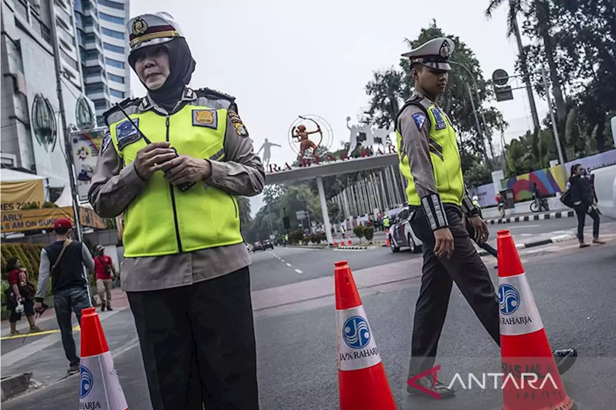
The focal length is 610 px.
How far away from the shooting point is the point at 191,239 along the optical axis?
2.14m

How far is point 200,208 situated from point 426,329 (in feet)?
5.75

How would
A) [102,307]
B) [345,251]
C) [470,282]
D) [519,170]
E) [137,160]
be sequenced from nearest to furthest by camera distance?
[137,160] → [470,282] → [102,307] → [345,251] → [519,170]

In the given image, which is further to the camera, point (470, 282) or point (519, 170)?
point (519, 170)

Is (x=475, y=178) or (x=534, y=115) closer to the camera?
(x=534, y=115)

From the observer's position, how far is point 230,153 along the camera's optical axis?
2.38 m

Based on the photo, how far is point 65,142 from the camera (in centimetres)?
1552

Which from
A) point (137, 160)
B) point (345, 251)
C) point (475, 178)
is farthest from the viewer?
point (475, 178)

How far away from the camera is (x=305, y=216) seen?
241ft

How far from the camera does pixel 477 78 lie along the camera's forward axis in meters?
45.8

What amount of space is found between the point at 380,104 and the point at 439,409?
162 feet

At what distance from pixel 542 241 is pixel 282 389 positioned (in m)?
9.62

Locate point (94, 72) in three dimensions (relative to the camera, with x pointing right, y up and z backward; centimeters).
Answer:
(-2762, 1716, -7869)

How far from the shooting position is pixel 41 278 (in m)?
6.76

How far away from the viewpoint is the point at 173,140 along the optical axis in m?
2.21

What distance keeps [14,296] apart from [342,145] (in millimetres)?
61724

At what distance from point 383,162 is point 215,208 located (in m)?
34.0

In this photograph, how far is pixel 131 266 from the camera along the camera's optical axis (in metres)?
2.22

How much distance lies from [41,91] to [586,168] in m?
27.0

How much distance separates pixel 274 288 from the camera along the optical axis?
45.4ft

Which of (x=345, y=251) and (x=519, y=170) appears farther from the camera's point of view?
(x=519, y=170)

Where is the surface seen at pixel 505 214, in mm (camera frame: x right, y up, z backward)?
(10007, -477, -30875)

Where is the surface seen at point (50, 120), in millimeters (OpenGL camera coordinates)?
(-13484, 4427, -31875)
